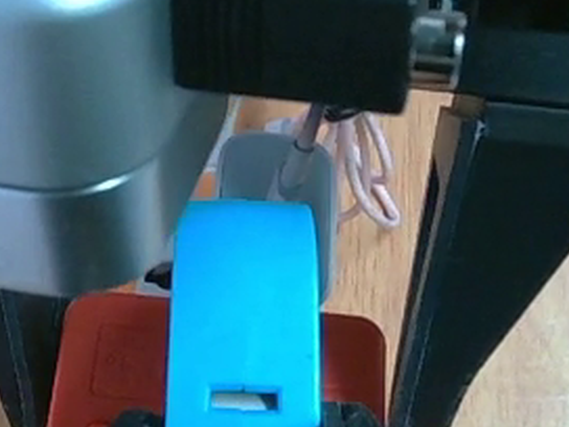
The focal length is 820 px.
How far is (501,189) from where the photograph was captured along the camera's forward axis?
0.107 meters

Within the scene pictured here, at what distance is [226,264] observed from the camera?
92 millimetres

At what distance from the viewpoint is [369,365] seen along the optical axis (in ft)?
0.507

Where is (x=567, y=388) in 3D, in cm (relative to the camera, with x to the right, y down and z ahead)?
(8.1, 5.0, 24.3)

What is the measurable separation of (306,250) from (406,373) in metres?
0.044

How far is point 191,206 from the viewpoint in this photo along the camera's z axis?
9.6 centimetres

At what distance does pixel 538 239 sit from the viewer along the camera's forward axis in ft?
0.362

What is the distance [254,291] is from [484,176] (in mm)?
35

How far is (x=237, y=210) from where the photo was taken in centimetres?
9.6

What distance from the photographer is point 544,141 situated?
0.102 m

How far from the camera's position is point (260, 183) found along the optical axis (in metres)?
0.141

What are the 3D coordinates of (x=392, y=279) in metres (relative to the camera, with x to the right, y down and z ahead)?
(0.032, 0.020, 0.253)

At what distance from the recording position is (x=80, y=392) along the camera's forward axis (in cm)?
14.3

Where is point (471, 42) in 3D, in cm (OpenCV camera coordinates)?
(2.3, -2.1, 10.2)
